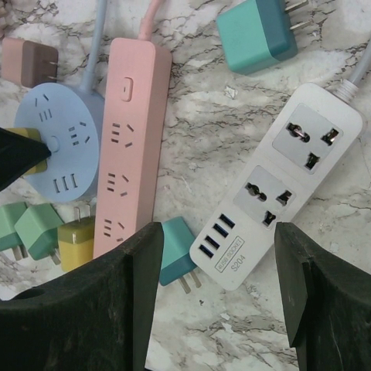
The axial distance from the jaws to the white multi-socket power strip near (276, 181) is 6.6 centimetres.
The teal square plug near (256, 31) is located 14.0 centimetres from the end effector's fingertips.
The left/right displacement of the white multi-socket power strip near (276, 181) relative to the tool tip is 3.5 centimetres to the right.
